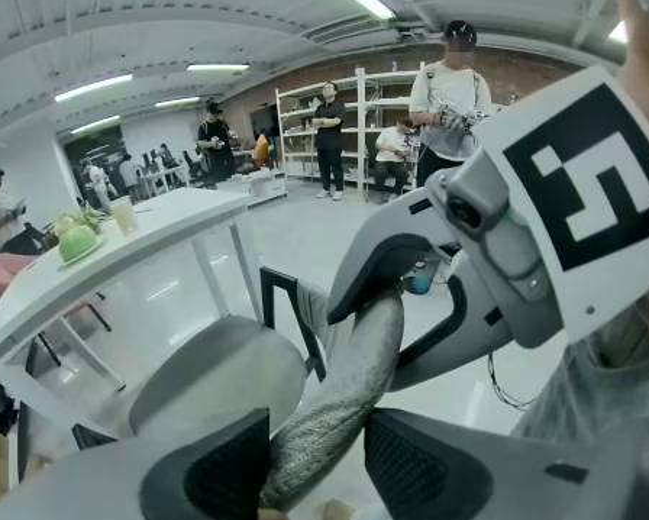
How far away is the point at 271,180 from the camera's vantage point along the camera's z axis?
11.099 ft

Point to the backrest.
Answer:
(341,393)

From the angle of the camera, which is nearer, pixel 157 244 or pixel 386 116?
pixel 157 244

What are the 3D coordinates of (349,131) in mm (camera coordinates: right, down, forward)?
(444, -2240, 3620)

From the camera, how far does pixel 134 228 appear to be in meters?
0.443

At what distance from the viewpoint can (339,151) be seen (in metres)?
3.098

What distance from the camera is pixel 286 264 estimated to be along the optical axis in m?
1.796

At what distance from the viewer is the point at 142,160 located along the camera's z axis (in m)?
4.582

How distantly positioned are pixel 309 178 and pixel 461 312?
5108 millimetres

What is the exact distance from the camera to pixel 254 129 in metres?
4.988

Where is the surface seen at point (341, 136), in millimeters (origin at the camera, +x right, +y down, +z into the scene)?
(245, -1769, 3015)

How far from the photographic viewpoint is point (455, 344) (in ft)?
0.354

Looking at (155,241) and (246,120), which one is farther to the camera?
(246,120)

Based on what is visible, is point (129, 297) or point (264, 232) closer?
point (129, 297)

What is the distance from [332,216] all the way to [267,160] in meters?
2.109

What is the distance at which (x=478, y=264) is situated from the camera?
104 mm

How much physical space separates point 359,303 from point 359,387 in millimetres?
76

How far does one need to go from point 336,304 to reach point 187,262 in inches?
86.99
